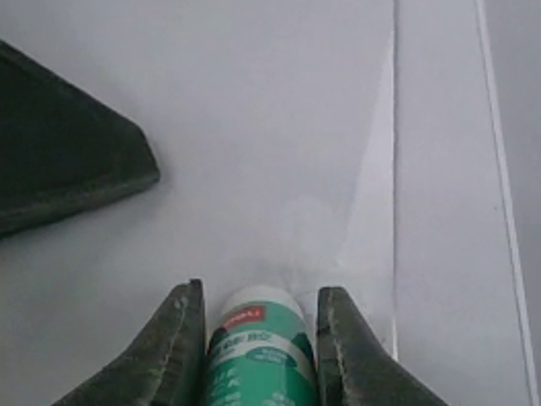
Find the real distance, not the image one, between point (x=386, y=400) and point (x=187, y=304).
A. 1.7cm B. 9.5cm C. 5.4cm D. 3.0cm
=> C. 5.4cm
Which of the two, point (x=496, y=50) or point (x=357, y=339), is further from the camera?
A. point (x=496, y=50) B. point (x=357, y=339)
=> A. point (x=496, y=50)
How far back from the lens is point (x=386, y=400)?
A. 9.3cm B. 16.8cm
=> A. 9.3cm
In three-dimensional space, how far apart are point (x=193, y=290) and point (x=191, y=134)?
A. 2.5cm B. 1.6cm C. 4.0cm
=> C. 4.0cm
